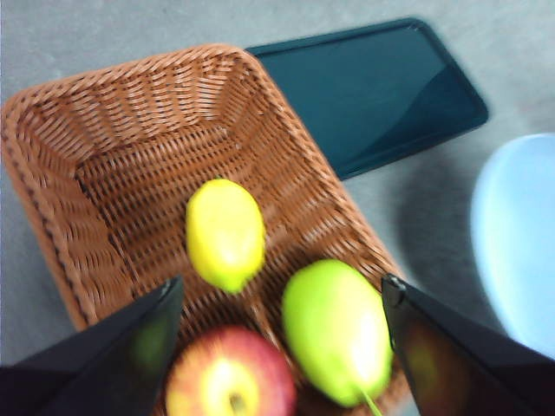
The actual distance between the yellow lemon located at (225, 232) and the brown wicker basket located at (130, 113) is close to 13.4 centimetres.
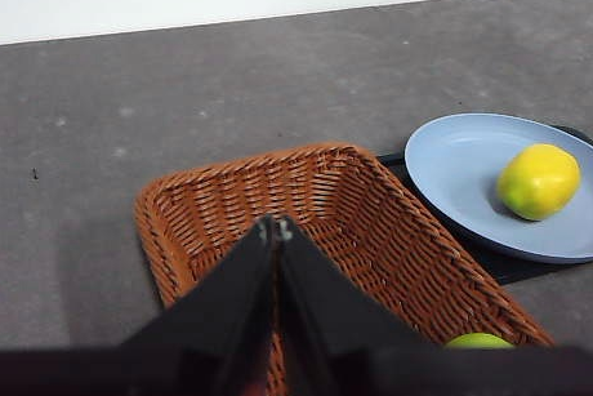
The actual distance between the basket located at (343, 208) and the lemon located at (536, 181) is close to 15.6 centimetres.
